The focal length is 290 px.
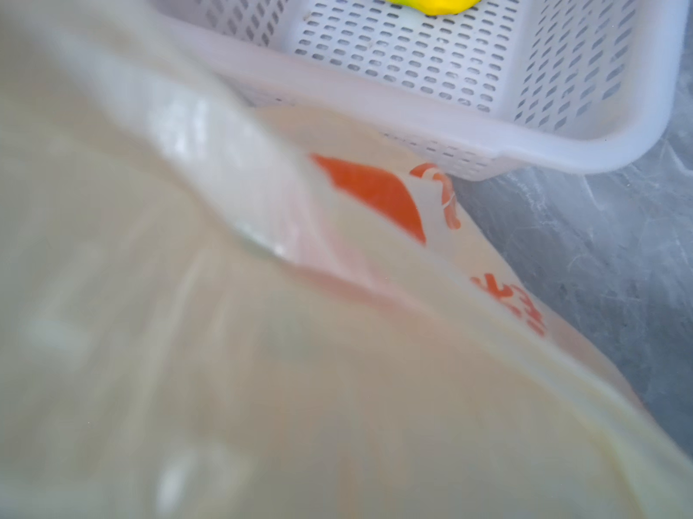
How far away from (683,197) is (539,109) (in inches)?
5.59

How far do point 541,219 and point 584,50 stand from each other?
0.10 metres

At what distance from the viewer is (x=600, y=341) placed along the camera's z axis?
20.1 centimetres

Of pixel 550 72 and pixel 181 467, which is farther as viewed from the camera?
pixel 550 72

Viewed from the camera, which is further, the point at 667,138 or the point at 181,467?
the point at 667,138

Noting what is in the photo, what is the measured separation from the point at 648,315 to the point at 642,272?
29 mm

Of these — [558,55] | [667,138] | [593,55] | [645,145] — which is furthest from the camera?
[667,138]

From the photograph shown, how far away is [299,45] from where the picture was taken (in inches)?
9.49

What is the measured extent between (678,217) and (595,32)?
5.97 inches

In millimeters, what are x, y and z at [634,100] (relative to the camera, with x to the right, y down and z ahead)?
(125, -65, 120)

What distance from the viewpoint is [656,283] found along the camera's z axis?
0.20m

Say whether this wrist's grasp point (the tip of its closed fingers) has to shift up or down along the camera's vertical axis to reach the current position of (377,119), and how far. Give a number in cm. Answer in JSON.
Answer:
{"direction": "up", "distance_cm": 10.4}

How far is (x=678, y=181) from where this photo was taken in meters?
0.22

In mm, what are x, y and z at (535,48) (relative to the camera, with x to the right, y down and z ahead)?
(147, -154, 217)

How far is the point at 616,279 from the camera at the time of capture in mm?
207

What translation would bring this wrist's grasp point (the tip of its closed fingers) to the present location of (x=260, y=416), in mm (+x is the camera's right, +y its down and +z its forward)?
(-37, 13, 28)

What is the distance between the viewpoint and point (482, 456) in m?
0.07

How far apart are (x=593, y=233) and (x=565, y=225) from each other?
0.069 feet

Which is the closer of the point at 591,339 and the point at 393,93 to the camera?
the point at 393,93

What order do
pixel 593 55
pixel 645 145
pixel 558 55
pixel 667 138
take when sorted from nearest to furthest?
pixel 645 145
pixel 593 55
pixel 558 55
pixel 667 138

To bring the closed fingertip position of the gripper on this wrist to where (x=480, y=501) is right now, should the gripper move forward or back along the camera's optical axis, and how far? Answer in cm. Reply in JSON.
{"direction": "back", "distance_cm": 1.7}

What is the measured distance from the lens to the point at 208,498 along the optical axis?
0.213 ft

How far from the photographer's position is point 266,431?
0.390 feet

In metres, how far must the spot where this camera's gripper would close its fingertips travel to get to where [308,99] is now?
0.12

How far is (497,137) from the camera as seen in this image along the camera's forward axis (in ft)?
0.39

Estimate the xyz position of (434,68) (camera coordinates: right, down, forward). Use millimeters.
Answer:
(72, -148, 234)

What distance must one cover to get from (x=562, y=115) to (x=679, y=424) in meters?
0.21
